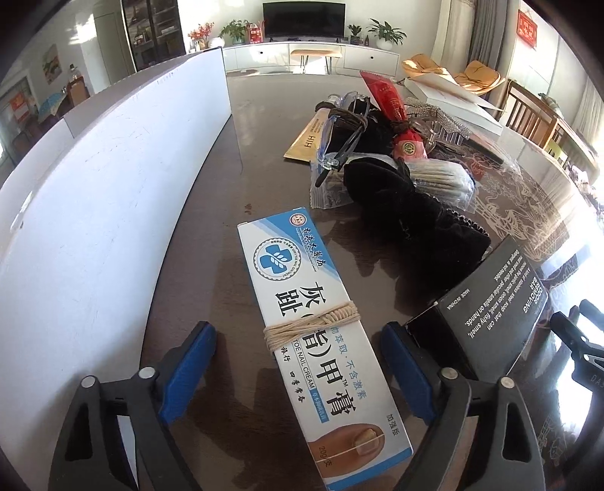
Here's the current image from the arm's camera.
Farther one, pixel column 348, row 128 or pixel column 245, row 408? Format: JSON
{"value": "pixel column 348, row 128"}

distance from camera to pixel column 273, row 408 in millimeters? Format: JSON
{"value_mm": 92}

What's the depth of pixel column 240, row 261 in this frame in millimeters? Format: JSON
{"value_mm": 132}

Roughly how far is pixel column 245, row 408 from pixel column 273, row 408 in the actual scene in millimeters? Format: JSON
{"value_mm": 13}

